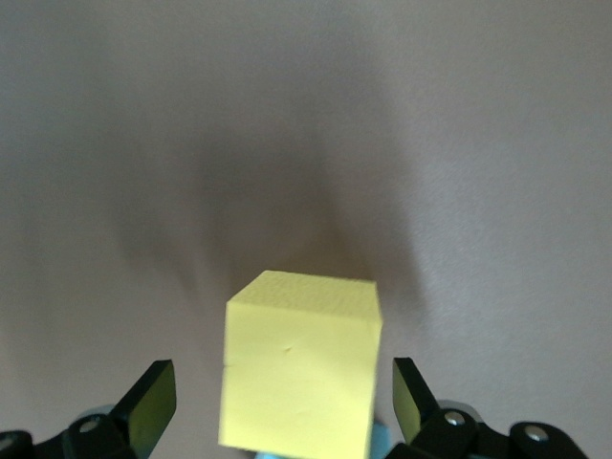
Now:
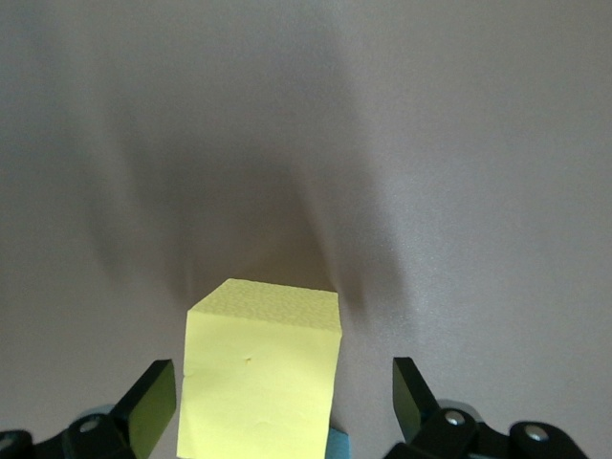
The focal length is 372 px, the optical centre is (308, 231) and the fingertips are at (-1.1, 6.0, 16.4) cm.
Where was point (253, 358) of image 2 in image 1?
[292, 349]
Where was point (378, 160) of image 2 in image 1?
[415, 147]
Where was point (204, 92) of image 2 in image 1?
[237, 84]
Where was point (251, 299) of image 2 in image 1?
[288, 290]
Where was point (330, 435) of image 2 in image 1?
[369, 427]
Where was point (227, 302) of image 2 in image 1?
[265, 293]
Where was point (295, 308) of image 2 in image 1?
[332, 298]
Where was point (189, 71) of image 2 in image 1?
[223, 64]
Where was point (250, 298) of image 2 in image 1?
[287, 289]
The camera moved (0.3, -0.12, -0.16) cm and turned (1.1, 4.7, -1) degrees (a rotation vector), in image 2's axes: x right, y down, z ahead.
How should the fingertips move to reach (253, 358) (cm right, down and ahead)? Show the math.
Match in image 1: (292, 349)
Lens distortion: small
Without the rotation = (292, 349) rotated by (-1.1, -4.7, 1) degrees = (259, 357)
Shift in x = 259 − 253 = 6 px, too small to triangulate
Depth by eye ≈ 13.9 cm
Right of the camera = (x − centre x) × depth / focal length = (253 − 308) × 13.9 / 372 = -2.1 cm
Down from the camera = (y − centre y) × depth / focal length = (358 − 231) × 13.9 / 372 = 4.7 cm
From the fingertips = (right, down, depth) − fingertips = (-2.1, 4.7, 13.9) − (-1.1, 6.0, 16.4) = (-1.0, -1.3, -2.5) cm
If I closed now, would that point be between the fingertips? maybe
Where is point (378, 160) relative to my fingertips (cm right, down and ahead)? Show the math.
Match in image 1: (415, 147)
Lens distortion: small
Without the rotation = (415, 147) rotated by (-1.1, -4.7, 1) degrees = (384, 158)
Shift in x = 384 − 378 = 6 px, too small to triangulate
Depth by eye ≈ 18.9 cm
Right of the camera = (x − centre x) × depth / focal length = (378 − 308) × 18.9 / 372 = 3.6 cm
Down from the camera = (y − centre y) × depth / focal length = (160 − 231) × 18.9 / 372 = -3.6 cm
From the fingertips = (right, down, depth) − fingertips = (3.6, -3.6, 18.9) − (-1.1, 6.0, 16.4) = (4.7, -9.6, 2.5) cm
If I closed now, would that point be between the fingertips? no
